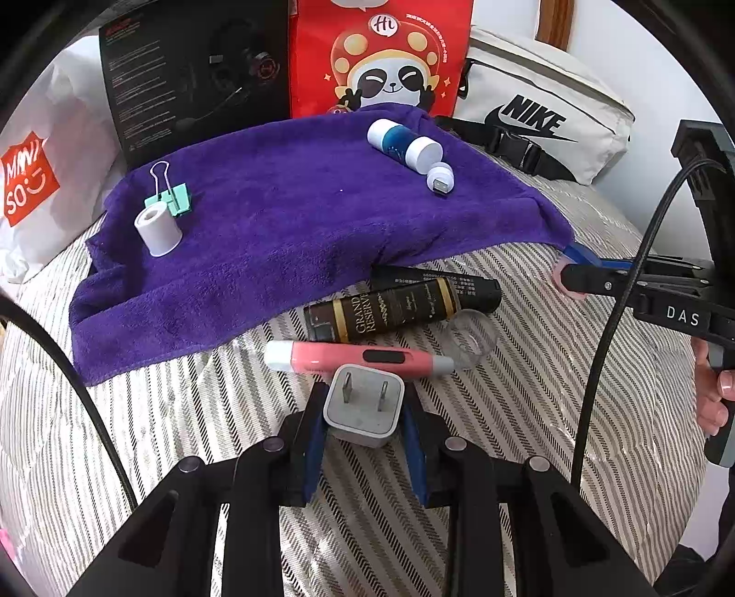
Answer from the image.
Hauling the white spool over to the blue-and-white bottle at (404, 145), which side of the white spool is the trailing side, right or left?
Left.
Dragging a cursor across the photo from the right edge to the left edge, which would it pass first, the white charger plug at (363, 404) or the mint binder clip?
The white charger plug.
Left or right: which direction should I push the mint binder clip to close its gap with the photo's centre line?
Right.
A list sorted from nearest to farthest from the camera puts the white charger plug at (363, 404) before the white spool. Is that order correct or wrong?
Correct.
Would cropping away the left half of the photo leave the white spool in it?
No.
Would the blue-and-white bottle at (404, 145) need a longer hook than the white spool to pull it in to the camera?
Yes.
